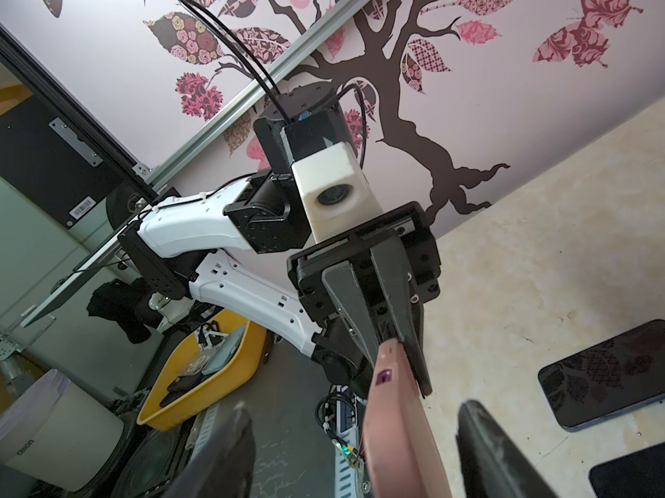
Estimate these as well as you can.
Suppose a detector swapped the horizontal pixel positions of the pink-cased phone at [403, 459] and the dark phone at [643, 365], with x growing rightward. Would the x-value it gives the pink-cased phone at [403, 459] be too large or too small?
too large

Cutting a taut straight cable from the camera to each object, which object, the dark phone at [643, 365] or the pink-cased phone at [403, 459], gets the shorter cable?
the pink-cased phone

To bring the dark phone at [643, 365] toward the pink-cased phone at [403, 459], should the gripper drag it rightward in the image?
no

